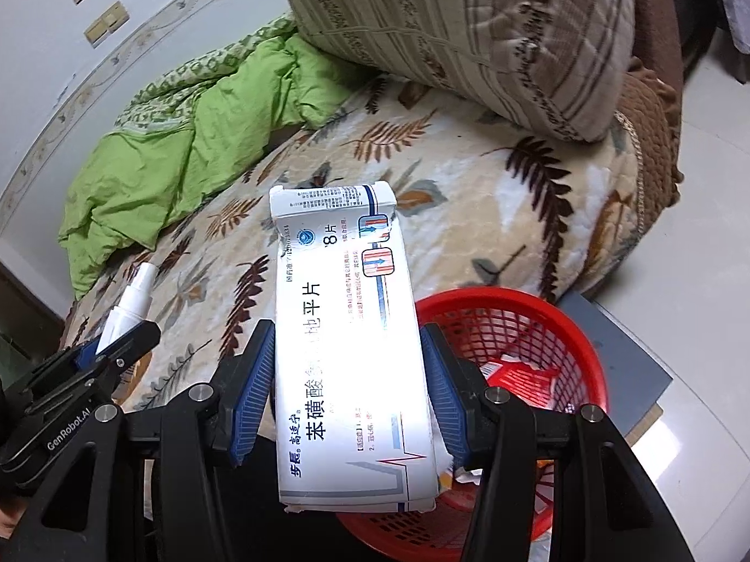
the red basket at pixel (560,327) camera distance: 7.4 inches
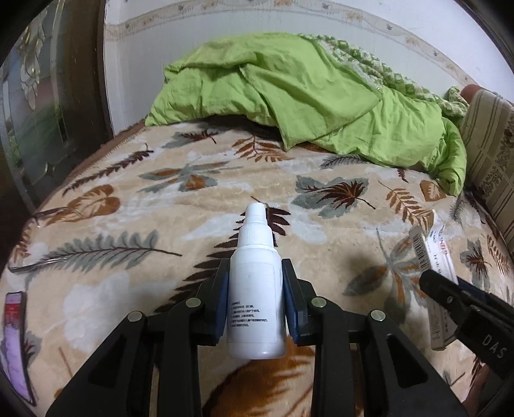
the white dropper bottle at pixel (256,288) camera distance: 3.5 inches
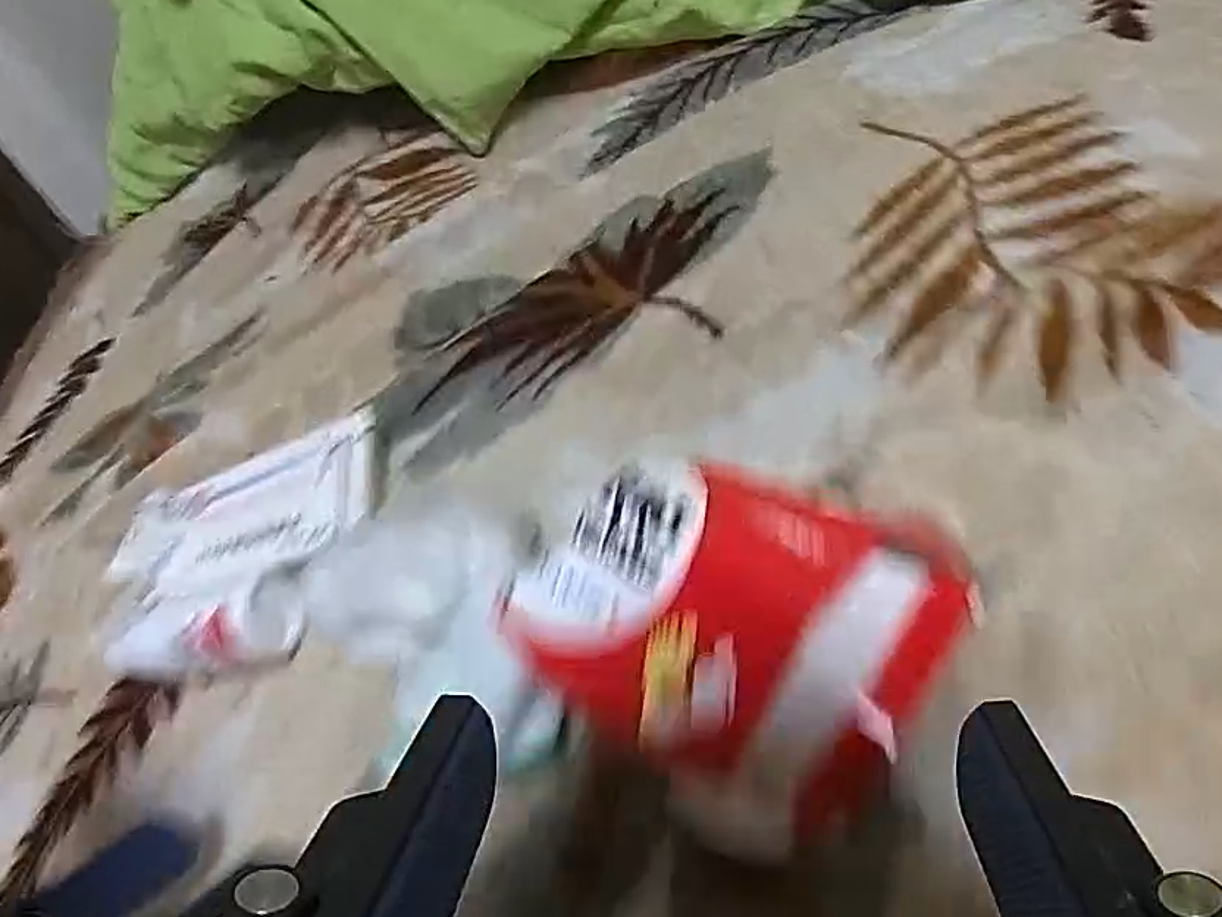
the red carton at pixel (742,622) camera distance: 7.3 inches
